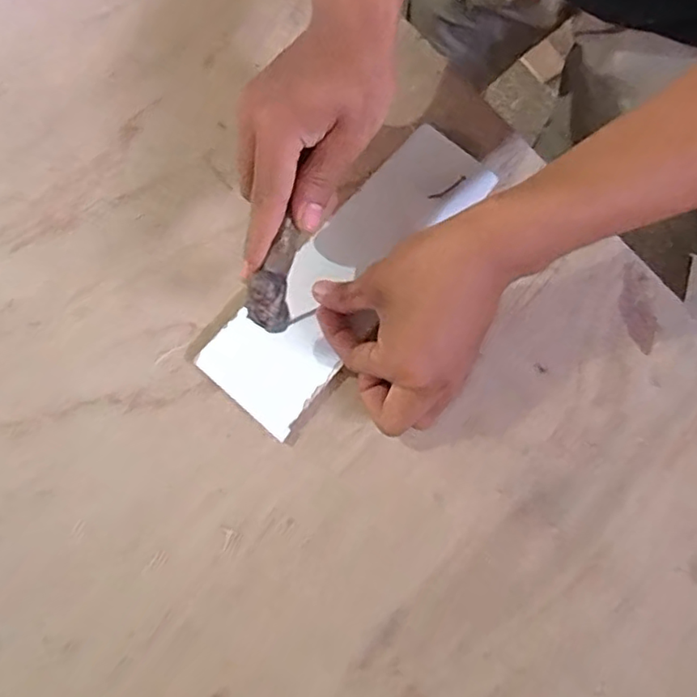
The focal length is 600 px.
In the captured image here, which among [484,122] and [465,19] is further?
[465,19]

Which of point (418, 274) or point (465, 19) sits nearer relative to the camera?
point (418, 274)

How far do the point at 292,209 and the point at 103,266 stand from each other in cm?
16.4

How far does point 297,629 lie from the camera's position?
389 millimetres

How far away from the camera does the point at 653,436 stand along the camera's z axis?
406 millimetres

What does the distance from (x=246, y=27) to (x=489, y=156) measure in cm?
22.2

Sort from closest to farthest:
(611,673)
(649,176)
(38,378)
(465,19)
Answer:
(649,176)
(611,673)
(38,378)
(465,19)

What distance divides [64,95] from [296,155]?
0.802ft

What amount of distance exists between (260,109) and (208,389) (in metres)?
0.187

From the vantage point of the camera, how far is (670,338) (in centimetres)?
41.5

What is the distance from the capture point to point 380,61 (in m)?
0.323

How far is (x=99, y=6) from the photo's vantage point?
466 millimetres

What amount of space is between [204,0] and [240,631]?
0.456m

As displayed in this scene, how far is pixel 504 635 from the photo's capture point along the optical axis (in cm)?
38.3

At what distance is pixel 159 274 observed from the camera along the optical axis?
42.7 cm

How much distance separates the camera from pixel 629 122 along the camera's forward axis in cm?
31.2

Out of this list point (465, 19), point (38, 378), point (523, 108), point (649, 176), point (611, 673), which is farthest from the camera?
point (523, 108)

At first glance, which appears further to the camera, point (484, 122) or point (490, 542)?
point (484, 122)

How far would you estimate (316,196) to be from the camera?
344 mm

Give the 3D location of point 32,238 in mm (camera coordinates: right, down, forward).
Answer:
(-222, -81, 432)

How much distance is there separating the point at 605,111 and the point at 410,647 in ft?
1.560

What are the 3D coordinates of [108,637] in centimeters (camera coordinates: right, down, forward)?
(-13.8, 16.3, 39.4)

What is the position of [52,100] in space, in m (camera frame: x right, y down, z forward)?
(-0.228, -0.193, 0.453)
